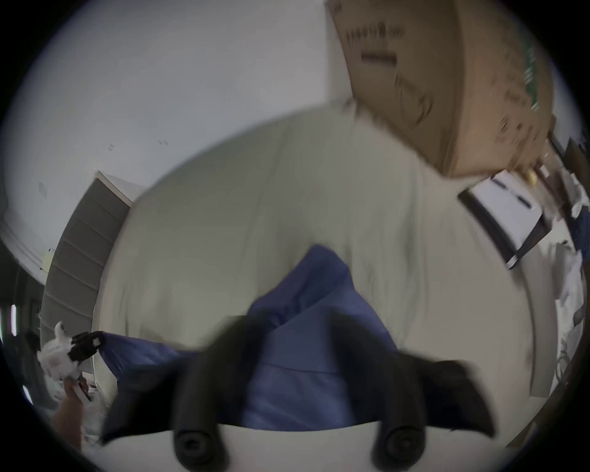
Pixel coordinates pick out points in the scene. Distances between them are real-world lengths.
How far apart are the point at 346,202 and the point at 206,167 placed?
50.0cm

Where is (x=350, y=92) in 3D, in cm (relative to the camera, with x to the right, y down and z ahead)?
(24.1, -62.7, 56.7)

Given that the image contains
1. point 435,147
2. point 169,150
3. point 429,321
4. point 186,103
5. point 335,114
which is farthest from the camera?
point 169,150

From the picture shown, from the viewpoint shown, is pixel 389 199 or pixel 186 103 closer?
pixel 389 199

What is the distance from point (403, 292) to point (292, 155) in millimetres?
364

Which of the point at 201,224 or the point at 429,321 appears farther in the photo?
the point at 201,224

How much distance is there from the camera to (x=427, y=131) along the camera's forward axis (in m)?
0.253

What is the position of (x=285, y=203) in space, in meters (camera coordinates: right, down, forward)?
(-0.018, -0.059, 0.314)

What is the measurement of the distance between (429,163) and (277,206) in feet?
1.062

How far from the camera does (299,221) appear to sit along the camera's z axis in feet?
0.930

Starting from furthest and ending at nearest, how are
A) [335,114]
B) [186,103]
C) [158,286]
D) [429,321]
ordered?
[186,103] > [335,114] > [158,286] > [429,321]

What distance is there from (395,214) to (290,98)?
67.2 centimetres

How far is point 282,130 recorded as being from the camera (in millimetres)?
493

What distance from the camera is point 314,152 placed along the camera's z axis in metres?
0.375

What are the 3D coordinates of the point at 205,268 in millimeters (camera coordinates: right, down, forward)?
(-167, 59, 296)

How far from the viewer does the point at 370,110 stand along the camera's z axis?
436mm

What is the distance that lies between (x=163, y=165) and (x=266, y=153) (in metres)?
0.749

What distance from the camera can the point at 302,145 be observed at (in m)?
0.406

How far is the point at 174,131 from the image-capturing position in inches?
23.99

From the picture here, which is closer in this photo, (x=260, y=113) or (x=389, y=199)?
(x=389, y=199)

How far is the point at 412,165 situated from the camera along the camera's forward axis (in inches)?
10.90

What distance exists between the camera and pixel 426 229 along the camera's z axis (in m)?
0.211

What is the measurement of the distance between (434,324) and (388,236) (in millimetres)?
135
